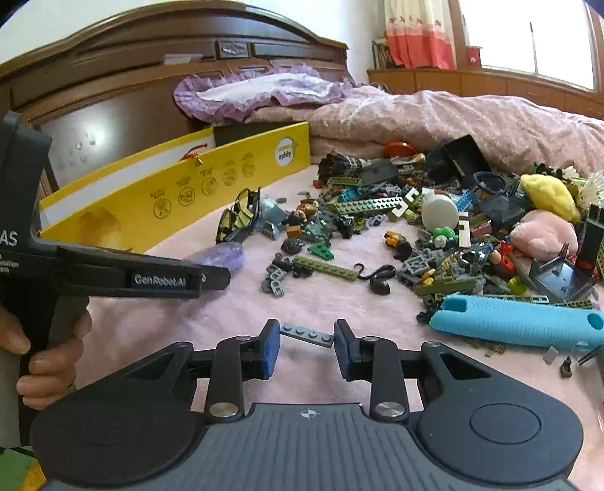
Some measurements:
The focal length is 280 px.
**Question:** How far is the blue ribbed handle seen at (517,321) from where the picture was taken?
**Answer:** Depth: 5.5 inches.

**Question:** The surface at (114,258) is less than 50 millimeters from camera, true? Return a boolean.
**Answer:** false

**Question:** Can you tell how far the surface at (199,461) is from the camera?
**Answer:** 1.5 inches or so.

